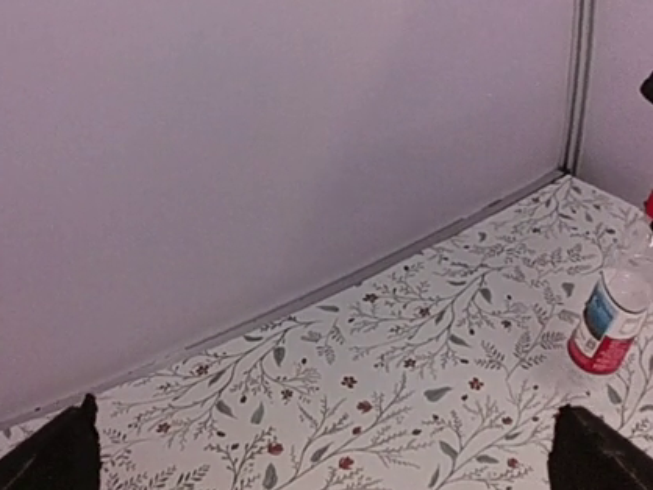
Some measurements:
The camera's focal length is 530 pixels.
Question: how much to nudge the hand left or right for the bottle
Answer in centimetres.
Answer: 28 cm right.

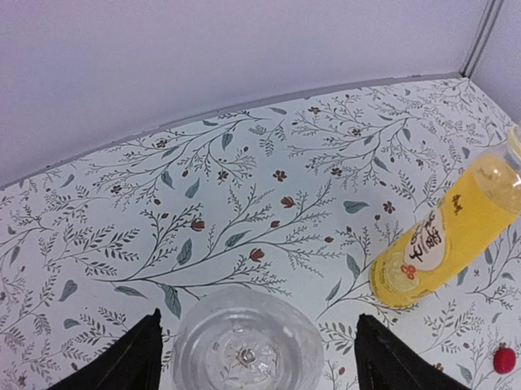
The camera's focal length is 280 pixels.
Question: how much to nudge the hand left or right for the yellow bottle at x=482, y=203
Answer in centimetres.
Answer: 13 cm right.

